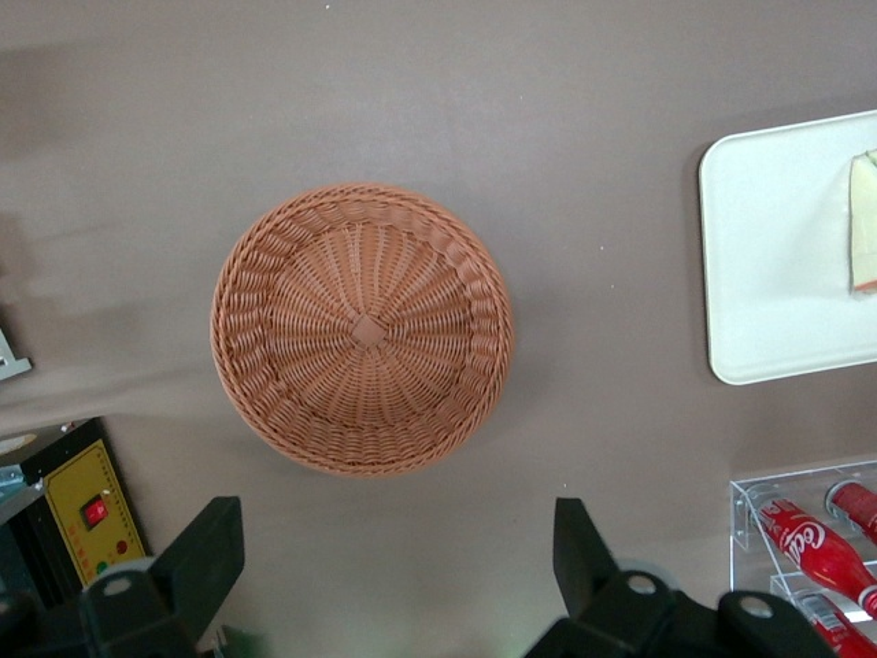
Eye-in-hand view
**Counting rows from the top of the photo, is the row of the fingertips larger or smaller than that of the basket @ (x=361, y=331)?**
larger

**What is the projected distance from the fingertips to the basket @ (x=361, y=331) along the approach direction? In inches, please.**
15.8

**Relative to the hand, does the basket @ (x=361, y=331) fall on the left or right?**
left

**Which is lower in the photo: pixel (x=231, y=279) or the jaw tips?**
the jaw tips

